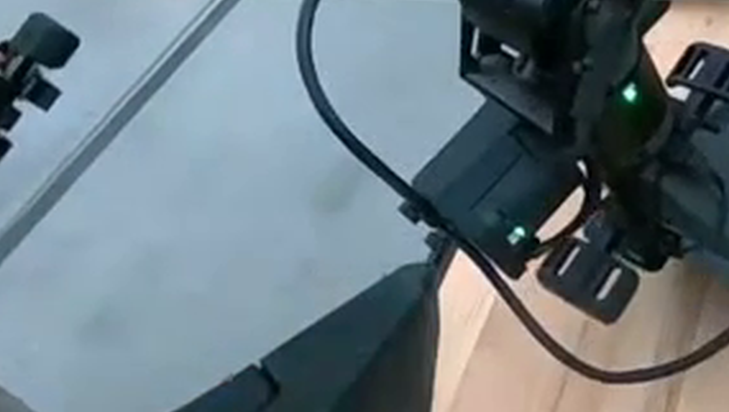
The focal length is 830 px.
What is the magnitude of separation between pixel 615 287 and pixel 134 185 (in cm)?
196.6

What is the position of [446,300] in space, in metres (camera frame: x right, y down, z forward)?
(0.059, 0.066, 0.589)

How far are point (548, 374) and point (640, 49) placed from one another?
0.237 meters

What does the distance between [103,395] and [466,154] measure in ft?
5.227

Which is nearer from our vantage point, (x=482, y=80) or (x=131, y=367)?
(x=482, y=80)

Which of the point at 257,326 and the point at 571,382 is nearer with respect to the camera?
the point at 571,382

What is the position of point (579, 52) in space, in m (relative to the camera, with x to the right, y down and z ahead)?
(0.089, -0.063, 0.330)

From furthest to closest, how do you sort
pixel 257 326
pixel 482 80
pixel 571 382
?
1. pixel 257 326
2. pixel 571 382
3. pixel 482 80

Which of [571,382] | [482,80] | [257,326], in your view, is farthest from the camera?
[257,326]

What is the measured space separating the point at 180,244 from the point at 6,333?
0.419 metres

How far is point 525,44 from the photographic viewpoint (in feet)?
1.105

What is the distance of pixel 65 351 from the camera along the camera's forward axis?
1.949 metres

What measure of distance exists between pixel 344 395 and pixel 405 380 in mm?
19

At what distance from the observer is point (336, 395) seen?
0.071 m

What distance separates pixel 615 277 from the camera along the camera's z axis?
17.43 inches

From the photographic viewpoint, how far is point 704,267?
524 mm

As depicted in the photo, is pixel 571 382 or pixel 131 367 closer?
pixel 571 382

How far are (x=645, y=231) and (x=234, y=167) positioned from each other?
5.936ft

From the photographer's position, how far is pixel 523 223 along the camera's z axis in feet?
1.243

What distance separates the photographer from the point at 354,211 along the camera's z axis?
191.9 centimetres

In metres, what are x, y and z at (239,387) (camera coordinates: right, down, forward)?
(-0.010, 0.015, 0.074)

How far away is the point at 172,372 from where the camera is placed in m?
1.794

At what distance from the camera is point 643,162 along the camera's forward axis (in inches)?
15.72
